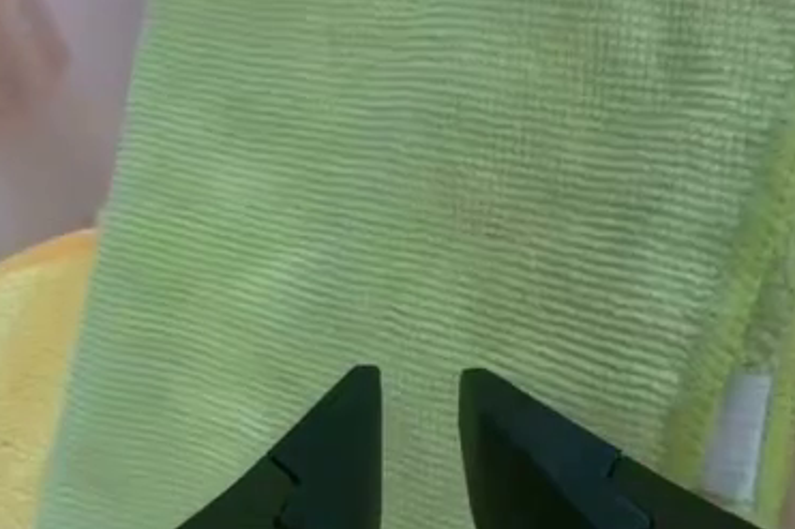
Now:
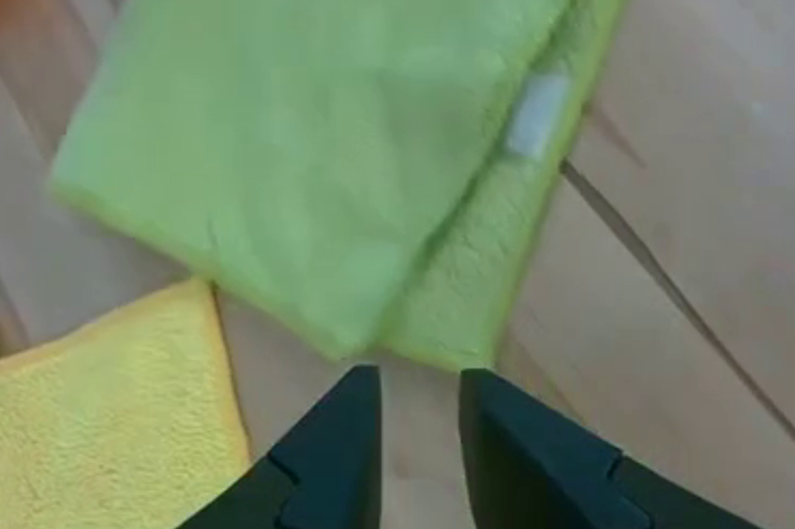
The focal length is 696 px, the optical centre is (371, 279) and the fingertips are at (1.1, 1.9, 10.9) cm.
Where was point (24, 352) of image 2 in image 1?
out of view
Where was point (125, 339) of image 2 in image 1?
[32, 291]
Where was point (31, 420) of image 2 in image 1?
out of view
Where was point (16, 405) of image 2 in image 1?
out of view
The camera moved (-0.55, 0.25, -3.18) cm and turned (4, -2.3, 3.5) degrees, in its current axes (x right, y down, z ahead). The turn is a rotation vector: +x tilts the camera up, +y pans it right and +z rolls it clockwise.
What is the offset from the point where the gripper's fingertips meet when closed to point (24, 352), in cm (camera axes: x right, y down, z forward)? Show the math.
Match in image 1: out of view, so can't triangulate
Depth by eye ≈ 23.9 cm
Right of the camera = (x - centre x) × depth / focal length = (24 - 371) × 23.9 / 696 = -11.9 cm
Down from the camera = (y - centre y) × depth / focal length = (352 - 279) × 23.9 / 696 = 2.5 cm
From the fingertips = (right, down, depth) - fingertips = (-11.9, 2.5, 23.9) - (1.1, 1.9, 10.9) = (-13.0, 0.6, 13.0) cm
Between the fingers? no
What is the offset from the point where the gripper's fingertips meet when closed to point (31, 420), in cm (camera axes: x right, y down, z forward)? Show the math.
Match in image 1: out of view, so can't triangulate
Depth by eye ≈ 23.3 cm
Right of the camera = (x - centre x) × depth / focal length = (31 - 371) × 23.3 / 696 = -11.4 cm
Down from the camera = (y - centre y) × depth / focal length = (420 - 279) × 23.3 / 696 = 4.7 cm
From the fingertips = (right, down, depth) - fingertips = (-11.4, 4.7, 23.3) - (1.1, 1.9, 10.9) = (-12.5, 2.8, 12.4) cm
Between the fingers? no
